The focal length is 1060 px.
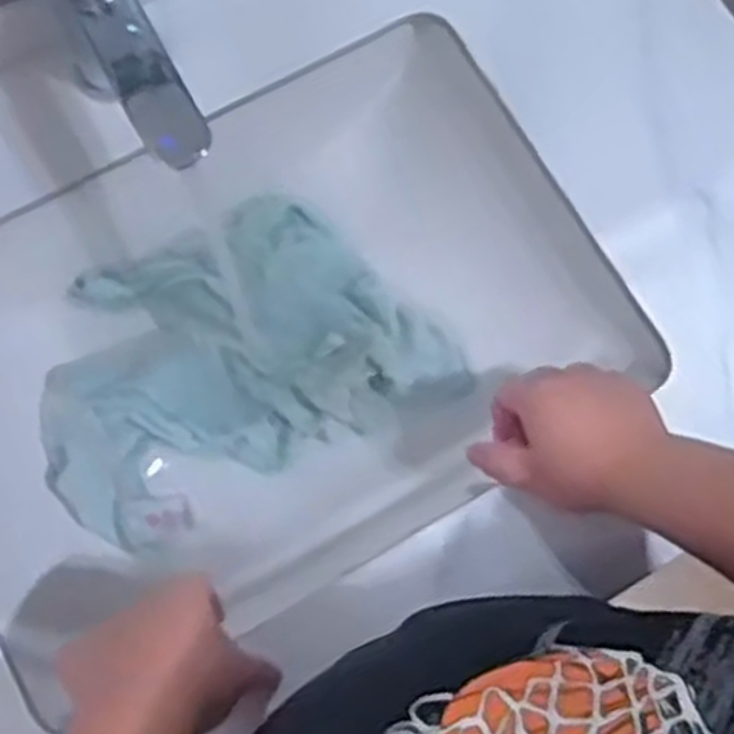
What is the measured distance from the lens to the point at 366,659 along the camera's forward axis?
533mm

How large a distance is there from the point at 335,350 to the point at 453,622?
0.885 feet

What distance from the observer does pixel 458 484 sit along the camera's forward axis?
696 mm

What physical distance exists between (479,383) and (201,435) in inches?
8.01

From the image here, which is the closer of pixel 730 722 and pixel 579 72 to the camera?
pixel 730 722

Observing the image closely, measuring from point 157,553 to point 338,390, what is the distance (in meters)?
0.17

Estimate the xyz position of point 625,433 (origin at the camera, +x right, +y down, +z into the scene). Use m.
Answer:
(0.141, 0.036, 0.588)

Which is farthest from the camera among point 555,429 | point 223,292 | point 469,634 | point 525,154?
point 223,292

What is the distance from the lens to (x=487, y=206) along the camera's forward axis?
766mm

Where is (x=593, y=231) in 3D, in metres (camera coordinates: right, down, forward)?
(0.148, -0.089, 0.697)

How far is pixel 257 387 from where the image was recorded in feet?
2.55

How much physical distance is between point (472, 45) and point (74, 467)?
397 millimetres

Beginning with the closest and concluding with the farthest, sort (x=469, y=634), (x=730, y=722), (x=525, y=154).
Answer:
1. (x=730, y=722)
2. (x=469, y=634)
3. (x=525, y=154)

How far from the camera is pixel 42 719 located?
0.61 meters

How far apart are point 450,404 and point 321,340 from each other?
10.6cm

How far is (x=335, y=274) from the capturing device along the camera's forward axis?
0.80 m

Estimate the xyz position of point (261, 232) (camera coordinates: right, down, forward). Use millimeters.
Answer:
(-81, -104, 814)

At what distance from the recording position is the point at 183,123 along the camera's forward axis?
562 millimetres

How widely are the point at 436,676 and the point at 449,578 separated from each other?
0.320 ft

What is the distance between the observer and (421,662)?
541mm

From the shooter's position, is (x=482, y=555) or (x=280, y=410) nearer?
(x=482, y=555)

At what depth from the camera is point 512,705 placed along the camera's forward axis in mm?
368

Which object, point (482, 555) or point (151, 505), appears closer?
point (482, 555)
